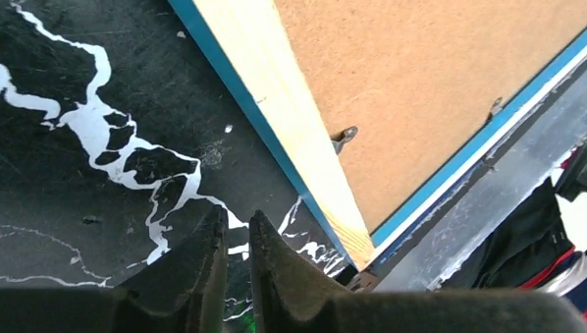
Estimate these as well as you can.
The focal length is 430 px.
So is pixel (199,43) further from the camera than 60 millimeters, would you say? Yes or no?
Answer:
yes
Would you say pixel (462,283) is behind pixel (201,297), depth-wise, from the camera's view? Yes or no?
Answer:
yes
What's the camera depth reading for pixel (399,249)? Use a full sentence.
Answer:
Looking through the camera, pixel (399,249) is about 384 millimeters away.
